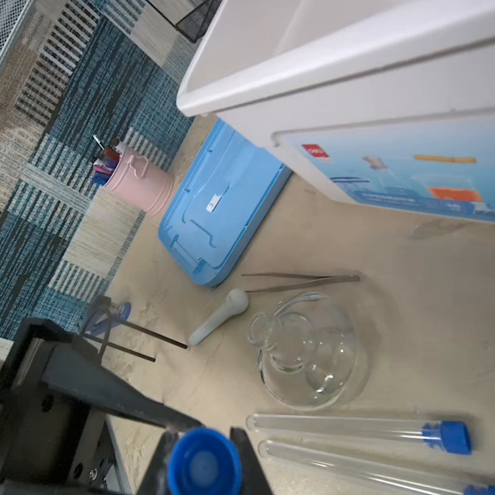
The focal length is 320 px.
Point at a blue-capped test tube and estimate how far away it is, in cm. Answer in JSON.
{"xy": [445, 435], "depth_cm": 17.6}
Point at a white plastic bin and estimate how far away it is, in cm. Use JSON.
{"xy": [454, 80], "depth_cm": 11.0}
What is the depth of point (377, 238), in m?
0.27
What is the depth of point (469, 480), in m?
0.17
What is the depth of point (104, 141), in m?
0.71
